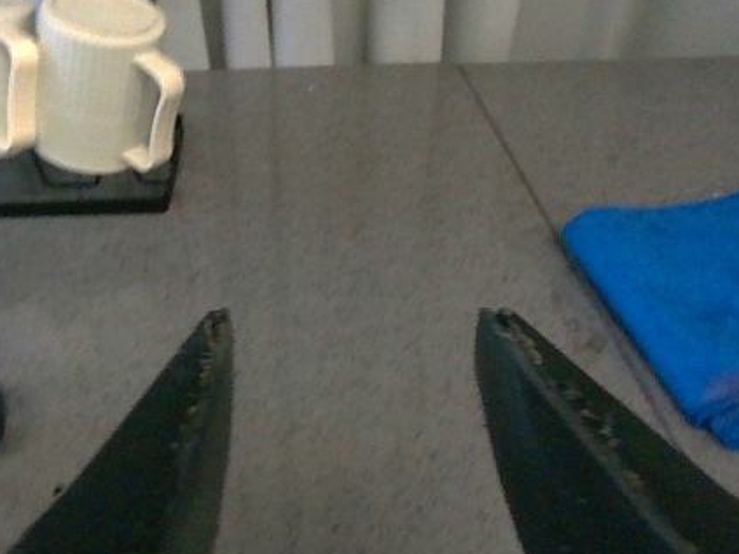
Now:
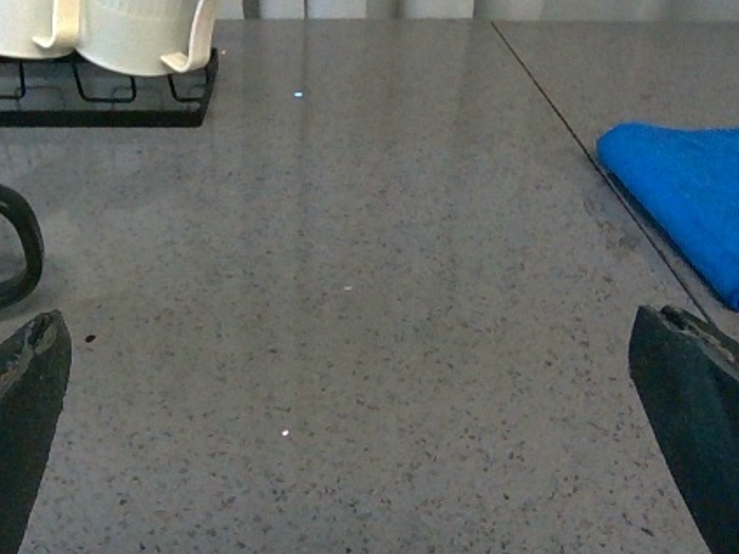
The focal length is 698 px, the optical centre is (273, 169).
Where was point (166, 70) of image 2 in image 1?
[128, 166]
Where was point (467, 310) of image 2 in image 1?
[435, 437]
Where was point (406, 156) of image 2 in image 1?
[374, 242]
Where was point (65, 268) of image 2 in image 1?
[31, 401]
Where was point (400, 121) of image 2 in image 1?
[369, 198]
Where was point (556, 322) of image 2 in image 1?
hidden
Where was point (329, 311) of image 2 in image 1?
[298, 446]
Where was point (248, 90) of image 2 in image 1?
[215, 162]
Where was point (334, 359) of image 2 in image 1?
[303, 506]
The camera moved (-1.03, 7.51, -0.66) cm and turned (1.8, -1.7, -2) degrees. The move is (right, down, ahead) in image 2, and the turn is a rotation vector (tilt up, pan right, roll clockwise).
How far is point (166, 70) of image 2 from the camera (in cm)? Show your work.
Same point in image 1: (128, 166)
Lens distortion: small
Corrected for the turn = (128, 166) rotated by (-1.8, 1.7, 2) degrees = (149, 183)
Shift in y = 183 - 70 = 113 px
Pixels from centre = 183 - 169 = 14 px
Depth = (focal length · move down - pixels from centre · move ahead) / shift = (698 · 7.51 - 14 · (-0.66)) / 113 = (5241.98 - (-9.24)) / 113 = 5251.22 / 113 = 46.5 cm
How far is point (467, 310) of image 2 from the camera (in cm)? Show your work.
Same point in image 1: (435, 437)
Lens distortion: small
Corrected for the turn = (435, 437) rotated by (-1.8, 1.7, 2) degrees = (449, 471)
Shift in y = 471 - 310 = 161 px
Pixels from centre = 471 - 169 = 302 px
Depth = (focal length · move down - pixels from centre · move ahead) / shift = (698 · 7.51 - 302 · (-0.66)) / 161 = (5241.98 - (-199.32)) / 161 = 5441.3 / 161 = 33.8 cm
